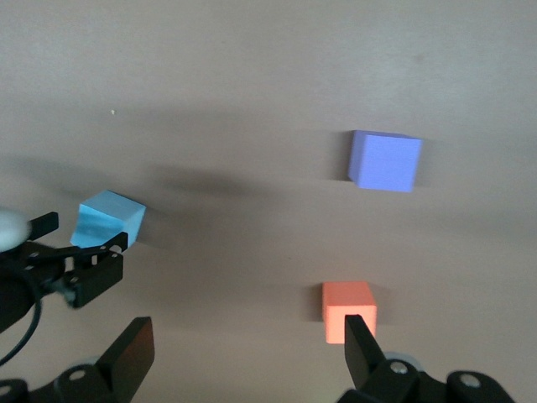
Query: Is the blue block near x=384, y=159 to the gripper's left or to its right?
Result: right
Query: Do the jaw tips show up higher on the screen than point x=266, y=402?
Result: yes
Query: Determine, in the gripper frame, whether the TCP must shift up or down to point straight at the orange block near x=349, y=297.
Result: down
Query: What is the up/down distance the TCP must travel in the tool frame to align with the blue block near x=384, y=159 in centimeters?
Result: up by 8.5 centimetres
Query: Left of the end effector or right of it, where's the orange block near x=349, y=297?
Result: right
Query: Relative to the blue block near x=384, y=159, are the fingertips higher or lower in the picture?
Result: lower
